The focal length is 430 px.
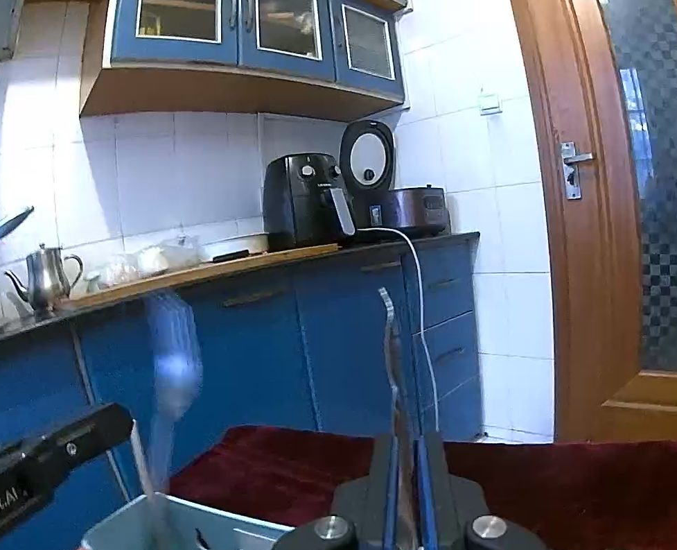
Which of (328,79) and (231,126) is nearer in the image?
(328,79)

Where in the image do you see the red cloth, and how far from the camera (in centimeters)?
(611, 494), 25.2 centimeters

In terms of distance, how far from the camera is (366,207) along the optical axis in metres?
1.397

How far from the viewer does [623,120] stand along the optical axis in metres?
0.984

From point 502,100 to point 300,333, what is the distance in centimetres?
101.4

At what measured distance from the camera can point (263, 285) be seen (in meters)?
0.853

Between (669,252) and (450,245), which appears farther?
(450,245)

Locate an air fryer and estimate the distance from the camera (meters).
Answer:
(305, 200), 1.177 meters

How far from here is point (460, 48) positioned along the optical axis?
1343 mm

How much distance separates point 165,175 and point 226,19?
49.4 cm

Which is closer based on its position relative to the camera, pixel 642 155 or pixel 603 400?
pixel 642 155

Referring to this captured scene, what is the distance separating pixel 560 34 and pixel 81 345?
147.4 cm

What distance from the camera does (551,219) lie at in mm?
1197

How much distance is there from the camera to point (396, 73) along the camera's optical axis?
4.901 feet

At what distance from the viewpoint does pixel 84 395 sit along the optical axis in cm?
59.1

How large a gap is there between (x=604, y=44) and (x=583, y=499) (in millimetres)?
1296

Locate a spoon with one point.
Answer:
[395,383]

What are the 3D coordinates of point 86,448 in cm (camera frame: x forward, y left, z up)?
(15.0, 11.3, -6.8)

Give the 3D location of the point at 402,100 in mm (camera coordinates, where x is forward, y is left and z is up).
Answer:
(1513, -219, 670)

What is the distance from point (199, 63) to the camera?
962 millimetres
